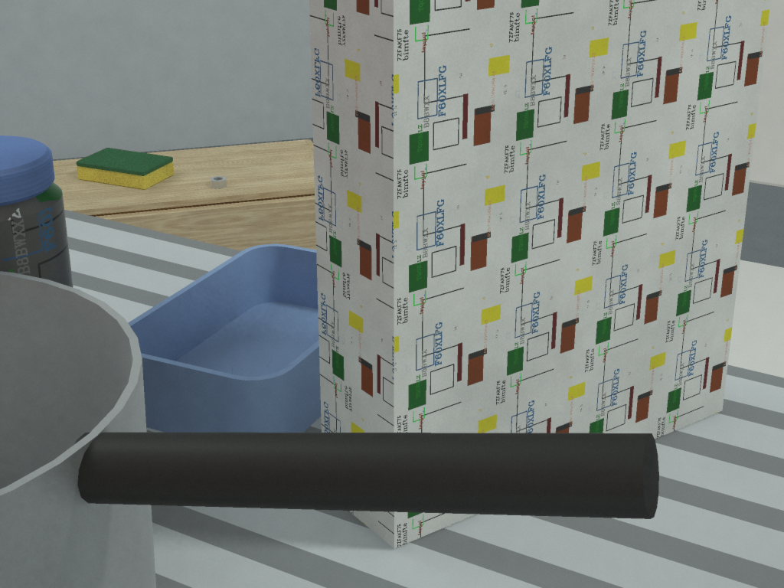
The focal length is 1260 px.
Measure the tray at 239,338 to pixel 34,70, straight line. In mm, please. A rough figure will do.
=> 3209 mm
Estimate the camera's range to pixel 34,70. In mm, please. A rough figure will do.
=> 3684 mm
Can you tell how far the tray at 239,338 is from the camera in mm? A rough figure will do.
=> 700 mm
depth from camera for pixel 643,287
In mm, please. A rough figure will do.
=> 559 mm
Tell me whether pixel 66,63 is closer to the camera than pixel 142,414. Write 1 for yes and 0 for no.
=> 0
